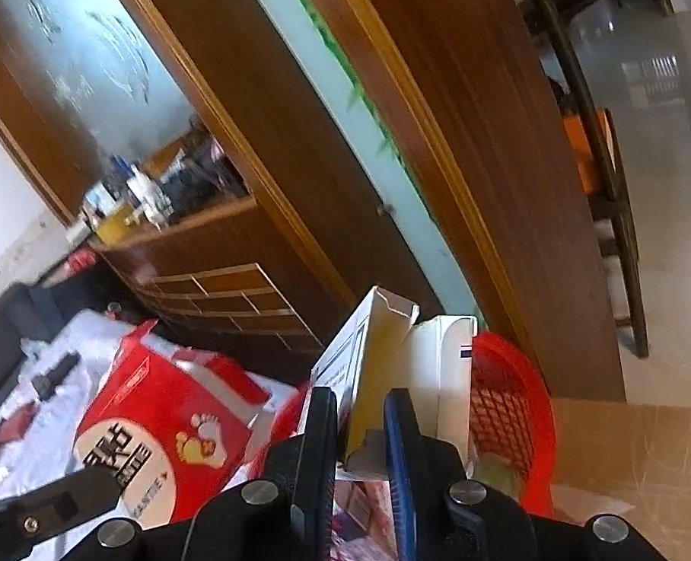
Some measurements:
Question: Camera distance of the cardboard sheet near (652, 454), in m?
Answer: ~0.335 metres.

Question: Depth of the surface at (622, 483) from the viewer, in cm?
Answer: ~33.2 centimetres.

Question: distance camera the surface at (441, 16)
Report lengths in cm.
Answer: ~36.5 centimetres.

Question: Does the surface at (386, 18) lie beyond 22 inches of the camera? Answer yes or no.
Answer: No.

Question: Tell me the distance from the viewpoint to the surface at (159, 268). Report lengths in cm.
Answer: ~93.0 centimetres.

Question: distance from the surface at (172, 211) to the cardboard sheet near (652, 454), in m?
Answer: ~0.733 metres.

